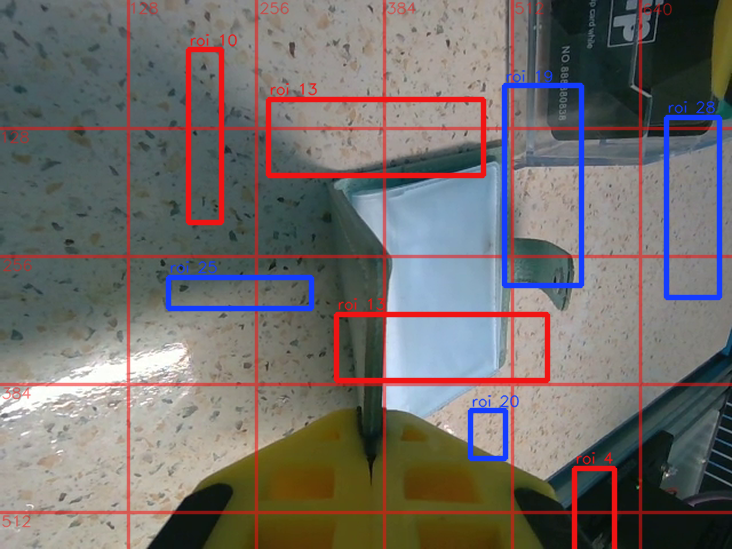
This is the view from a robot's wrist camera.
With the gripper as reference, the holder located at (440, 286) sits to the right.
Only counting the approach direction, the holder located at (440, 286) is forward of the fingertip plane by 0.083 m.
